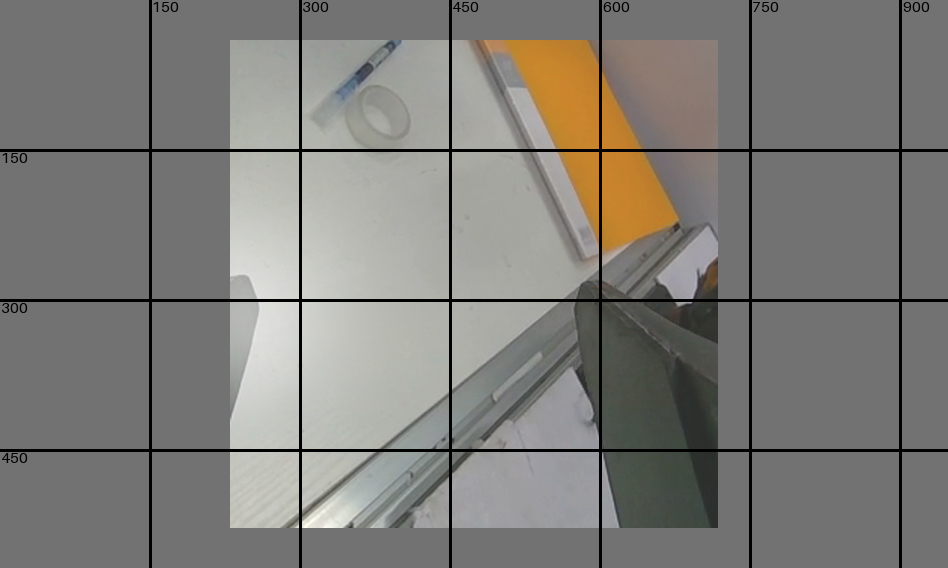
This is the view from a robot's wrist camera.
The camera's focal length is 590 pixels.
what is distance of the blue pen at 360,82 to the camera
48.1 centimetres
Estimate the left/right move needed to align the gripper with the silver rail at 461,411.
right 2.4 centimetres
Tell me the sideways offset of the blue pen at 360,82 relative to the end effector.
left 5.7 centimetres
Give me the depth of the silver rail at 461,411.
42.4 centimetres
